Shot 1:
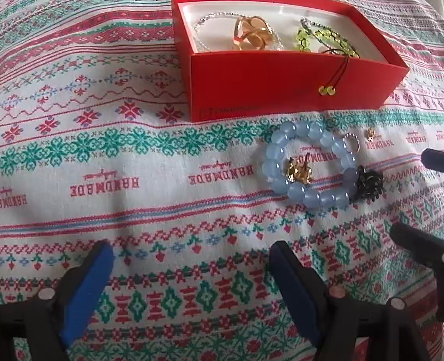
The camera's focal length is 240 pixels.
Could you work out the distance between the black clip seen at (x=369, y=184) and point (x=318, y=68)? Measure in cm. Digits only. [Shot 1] 8.7
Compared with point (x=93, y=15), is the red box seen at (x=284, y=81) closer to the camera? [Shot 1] yep
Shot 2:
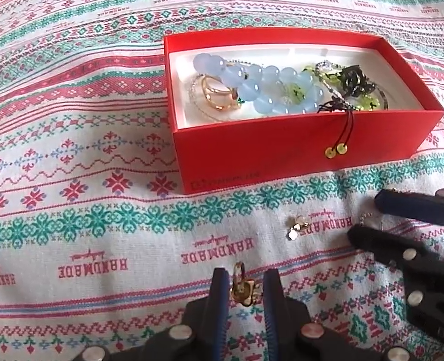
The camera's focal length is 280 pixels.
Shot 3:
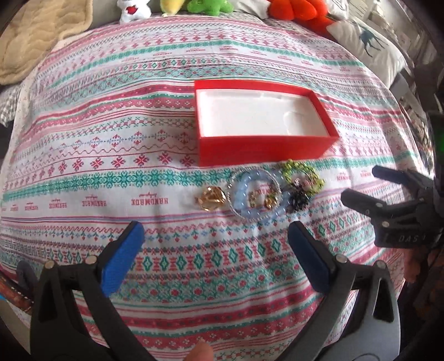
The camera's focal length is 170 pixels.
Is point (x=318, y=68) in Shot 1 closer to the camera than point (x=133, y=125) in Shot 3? yep
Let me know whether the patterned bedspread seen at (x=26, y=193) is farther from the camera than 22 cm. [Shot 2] nope
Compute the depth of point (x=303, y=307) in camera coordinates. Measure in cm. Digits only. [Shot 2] 8.7
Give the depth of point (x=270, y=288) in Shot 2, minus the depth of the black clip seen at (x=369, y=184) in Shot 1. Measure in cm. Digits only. -5.0
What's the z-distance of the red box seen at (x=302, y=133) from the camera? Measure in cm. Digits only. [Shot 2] 14.2
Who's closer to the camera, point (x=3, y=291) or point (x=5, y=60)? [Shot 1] point (x=3, y=291)
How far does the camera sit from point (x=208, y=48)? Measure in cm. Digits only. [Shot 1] 13.3
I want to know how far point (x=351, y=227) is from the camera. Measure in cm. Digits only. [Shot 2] 15.9
